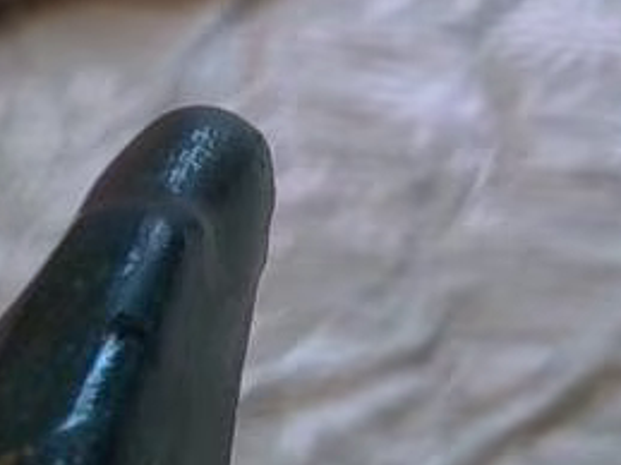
Query: What's the distance to pixel (x=193, y=252) from the camera position in centimetres? Digits only.
Result: 7.8
Query: Pixel (x=250, y=267): more than 4.7cm from the lens or not? True or false?
Result: True.
Query: which is deeper pixel (x=68, y=3) or pixel (x=619, y=118)
Result: pixel (x=68, y=3)
